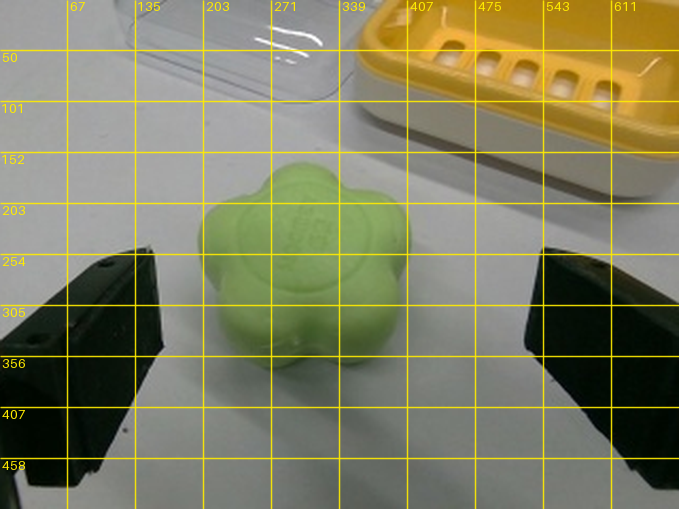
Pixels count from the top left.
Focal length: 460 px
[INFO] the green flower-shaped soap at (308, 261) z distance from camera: 12.5 centimeters
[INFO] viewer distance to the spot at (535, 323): 10.2 centimeters
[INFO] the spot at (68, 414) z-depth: 6.3 centimeters
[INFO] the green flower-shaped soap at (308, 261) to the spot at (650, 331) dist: 7.6 centimeters
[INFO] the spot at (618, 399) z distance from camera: 8.1 centimeters
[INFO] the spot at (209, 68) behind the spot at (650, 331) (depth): 15.4 centimeters
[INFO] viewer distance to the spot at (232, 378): 14.2 centimeters
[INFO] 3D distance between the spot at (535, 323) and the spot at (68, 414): 9.0 centimeters
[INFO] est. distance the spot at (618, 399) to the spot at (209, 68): 22.0 centimeters
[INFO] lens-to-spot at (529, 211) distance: 18.3 centimeters
